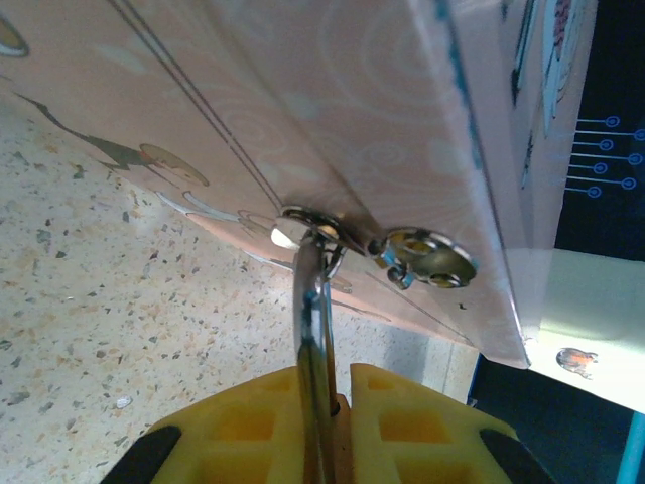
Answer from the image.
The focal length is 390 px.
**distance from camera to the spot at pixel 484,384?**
0.64 metres.

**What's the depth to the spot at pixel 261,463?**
0.06 metres.

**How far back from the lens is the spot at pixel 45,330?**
0.10 metres.

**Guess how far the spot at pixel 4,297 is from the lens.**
0.09 metres.

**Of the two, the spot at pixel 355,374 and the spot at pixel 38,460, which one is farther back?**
The spot at pixel 38,460.

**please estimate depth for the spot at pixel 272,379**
0.08 metres.

